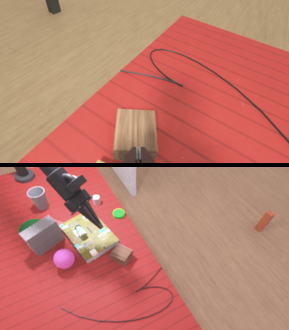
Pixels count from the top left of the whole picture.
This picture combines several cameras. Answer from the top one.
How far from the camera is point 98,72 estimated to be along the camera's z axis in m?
1.429

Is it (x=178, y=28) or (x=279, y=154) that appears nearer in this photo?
(x=279, y=154)

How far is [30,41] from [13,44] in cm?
14.1

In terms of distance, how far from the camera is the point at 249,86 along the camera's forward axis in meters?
0.372

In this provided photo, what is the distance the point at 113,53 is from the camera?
1.608 m

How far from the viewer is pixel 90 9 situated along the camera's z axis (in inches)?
84.76

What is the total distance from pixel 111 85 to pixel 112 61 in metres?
1.233

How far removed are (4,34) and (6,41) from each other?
0.129 metres

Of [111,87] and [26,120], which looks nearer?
[111,87]

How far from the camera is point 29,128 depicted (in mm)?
1048

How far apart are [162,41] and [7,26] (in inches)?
77.50

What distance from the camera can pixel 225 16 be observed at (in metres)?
2.369

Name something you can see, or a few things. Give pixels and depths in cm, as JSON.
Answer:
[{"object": "block", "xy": [135, 132], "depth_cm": 23.9}]

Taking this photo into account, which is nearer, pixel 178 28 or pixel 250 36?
pixel 178 28

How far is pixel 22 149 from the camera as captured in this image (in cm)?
96.4

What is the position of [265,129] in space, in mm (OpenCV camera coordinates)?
(199, 79, 304)

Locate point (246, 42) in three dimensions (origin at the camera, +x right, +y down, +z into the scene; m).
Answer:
(0.274, -0.104, 0.489)

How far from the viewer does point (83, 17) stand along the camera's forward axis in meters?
1.999
